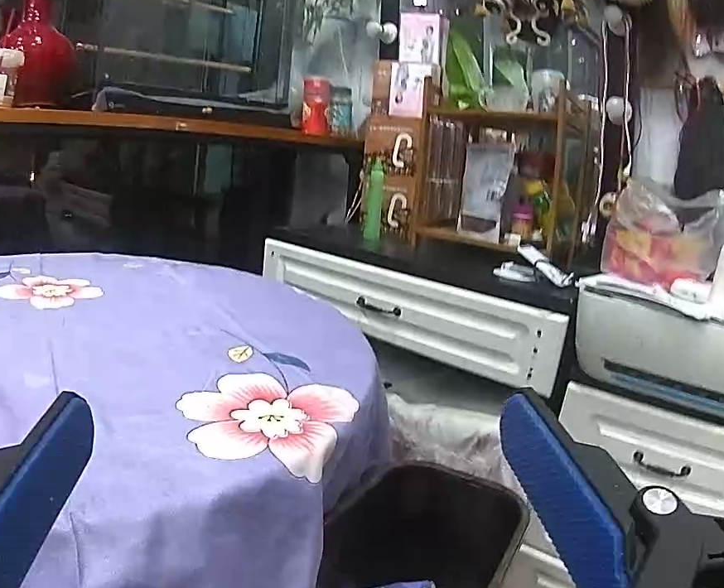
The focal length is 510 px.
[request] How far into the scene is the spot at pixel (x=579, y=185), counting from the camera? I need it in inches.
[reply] It's 41.9 inches away.
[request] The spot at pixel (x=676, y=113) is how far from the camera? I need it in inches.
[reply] I'd estimate 37.7 inches.
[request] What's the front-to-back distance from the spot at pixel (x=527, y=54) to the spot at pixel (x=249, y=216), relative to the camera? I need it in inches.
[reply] The spot at pixel (x=249, y=216) is farther by 26.2 inches.
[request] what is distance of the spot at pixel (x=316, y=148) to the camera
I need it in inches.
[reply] It's roughly 58.9 inches from the lens.
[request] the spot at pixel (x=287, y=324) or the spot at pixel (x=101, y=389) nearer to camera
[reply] The closer one is the spot at pixel (x=101, y=389).
